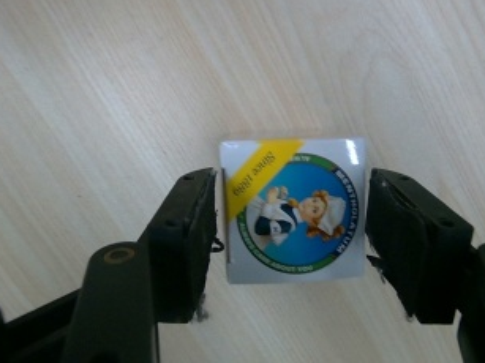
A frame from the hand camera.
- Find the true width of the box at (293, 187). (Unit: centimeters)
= 4.1
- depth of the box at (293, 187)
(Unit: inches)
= 4.0
